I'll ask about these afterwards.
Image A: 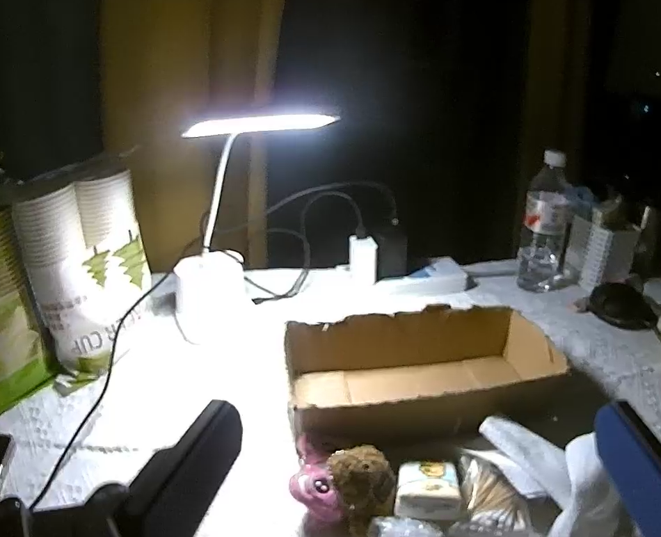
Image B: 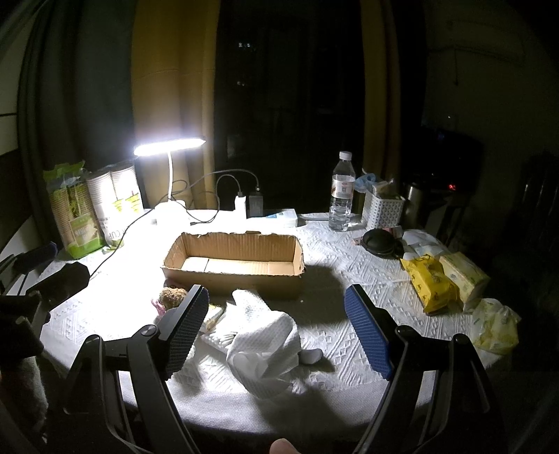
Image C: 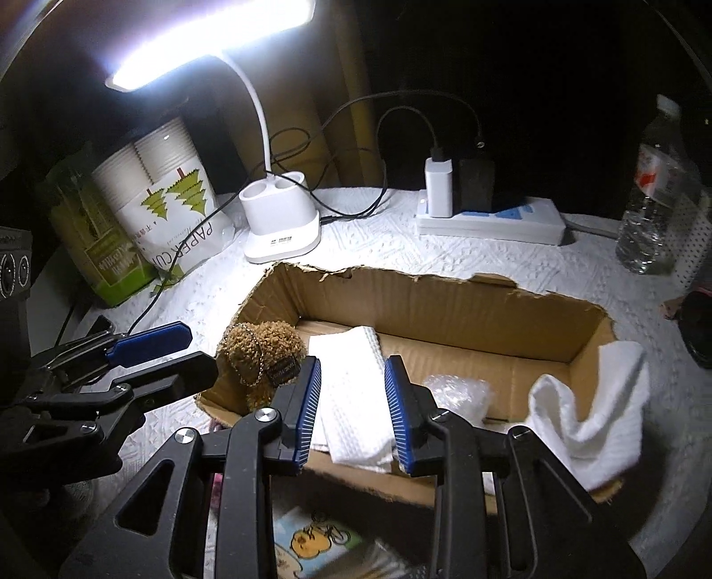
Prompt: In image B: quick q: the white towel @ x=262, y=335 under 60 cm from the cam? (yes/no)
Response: yes

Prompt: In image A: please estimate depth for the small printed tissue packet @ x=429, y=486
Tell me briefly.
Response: 27.5 cm.

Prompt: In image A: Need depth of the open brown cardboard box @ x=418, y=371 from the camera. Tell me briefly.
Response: Its depth is about 45.3 cm.

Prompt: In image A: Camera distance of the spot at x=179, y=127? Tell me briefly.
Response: 58.2 cm from the camera.

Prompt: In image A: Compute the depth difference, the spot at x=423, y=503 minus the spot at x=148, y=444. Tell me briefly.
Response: I'd say -8.2 cm.

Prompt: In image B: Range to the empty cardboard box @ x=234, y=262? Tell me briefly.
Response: Estimated at 47.1 cm.

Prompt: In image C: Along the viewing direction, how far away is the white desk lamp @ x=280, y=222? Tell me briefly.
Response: The white desk lamp @ x=280, y=222 sits about 34.2 cm away.

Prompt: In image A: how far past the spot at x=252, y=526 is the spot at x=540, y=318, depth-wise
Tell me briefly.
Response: The gap is 26.7 cm.

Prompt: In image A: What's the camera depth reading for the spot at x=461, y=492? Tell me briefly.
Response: 28.2 cm.

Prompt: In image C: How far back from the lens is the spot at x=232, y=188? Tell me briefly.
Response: Around 50.8 cm.

